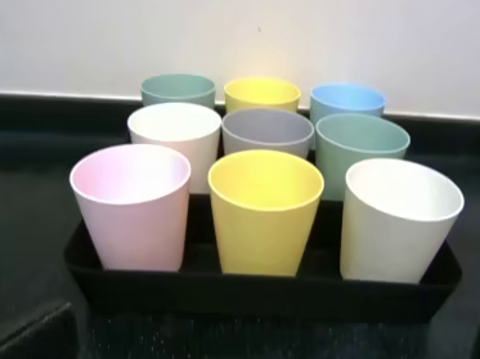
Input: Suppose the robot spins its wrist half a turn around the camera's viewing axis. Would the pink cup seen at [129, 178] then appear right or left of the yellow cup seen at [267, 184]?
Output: Right
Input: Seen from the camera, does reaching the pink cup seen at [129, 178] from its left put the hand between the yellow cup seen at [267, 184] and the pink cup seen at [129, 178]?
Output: No
